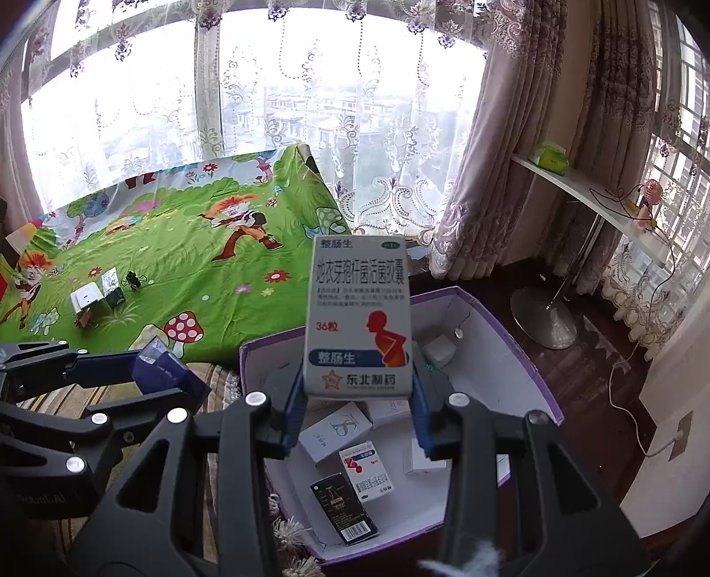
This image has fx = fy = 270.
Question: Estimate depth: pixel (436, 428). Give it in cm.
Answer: Its depth is about 7.0 centimeters.

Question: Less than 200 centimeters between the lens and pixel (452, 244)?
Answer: yes

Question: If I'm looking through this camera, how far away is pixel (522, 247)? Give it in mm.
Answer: Around 1318 millimeters.

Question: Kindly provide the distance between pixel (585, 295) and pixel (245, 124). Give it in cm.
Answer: Looks like 185.4 centimeters.

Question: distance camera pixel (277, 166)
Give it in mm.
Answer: The depth is 607 millimeters.

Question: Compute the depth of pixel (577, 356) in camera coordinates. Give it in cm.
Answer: 103.5 centimeters or so.

